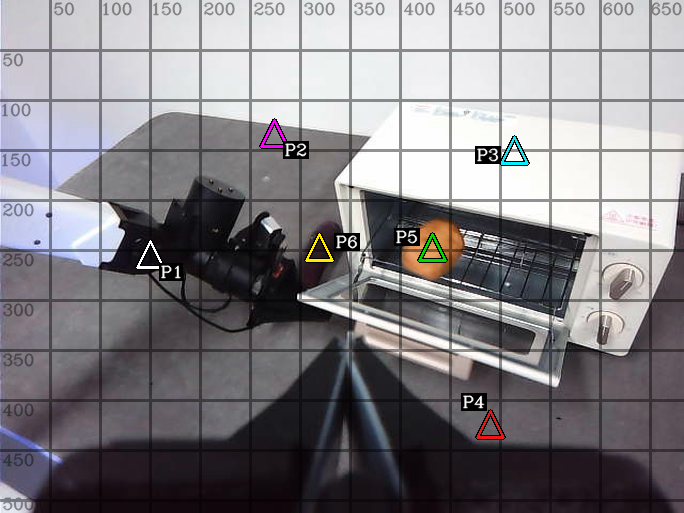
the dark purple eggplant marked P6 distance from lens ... 0.745 meters
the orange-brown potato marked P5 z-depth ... 0.569 meters
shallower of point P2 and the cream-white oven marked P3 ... the cream-white oven marked P3
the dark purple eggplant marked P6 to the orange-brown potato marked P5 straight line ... 0.228 meters
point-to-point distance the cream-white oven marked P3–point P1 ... 0.439 meters
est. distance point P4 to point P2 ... 0.770 meters
